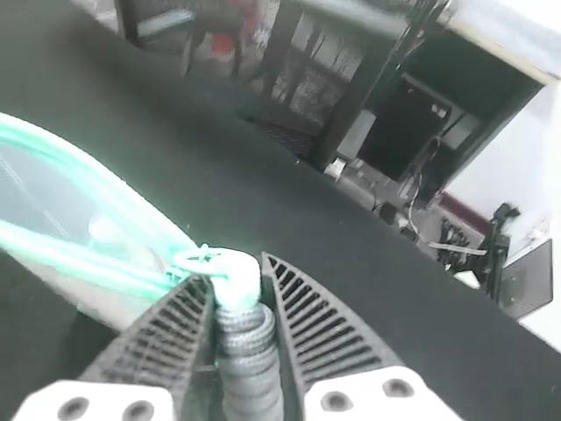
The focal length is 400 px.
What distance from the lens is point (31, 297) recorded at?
31.9 centimetres

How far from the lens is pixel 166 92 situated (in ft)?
1.77

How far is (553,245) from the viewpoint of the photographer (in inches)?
51.75

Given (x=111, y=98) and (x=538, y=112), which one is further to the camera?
(x=538, y=112)

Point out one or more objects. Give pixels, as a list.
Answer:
- pouch (61, 206)

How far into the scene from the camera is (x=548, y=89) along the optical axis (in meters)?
1.53

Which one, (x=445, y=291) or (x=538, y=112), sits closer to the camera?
(x=445, y=291)

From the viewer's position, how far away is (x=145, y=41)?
28.76 inches

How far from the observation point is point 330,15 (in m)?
0.54

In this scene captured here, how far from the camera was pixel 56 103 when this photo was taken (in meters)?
0.46

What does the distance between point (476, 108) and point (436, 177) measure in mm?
405

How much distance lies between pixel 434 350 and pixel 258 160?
0.962ft

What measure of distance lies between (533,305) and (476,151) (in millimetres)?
801

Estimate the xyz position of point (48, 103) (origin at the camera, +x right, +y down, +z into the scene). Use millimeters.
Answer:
(-261, -117, 461)

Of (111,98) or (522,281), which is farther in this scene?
(522,281)

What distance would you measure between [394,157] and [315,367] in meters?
1.88

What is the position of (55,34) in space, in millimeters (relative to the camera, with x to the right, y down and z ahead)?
(-300, -233, 545)

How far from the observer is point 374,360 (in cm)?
8.6
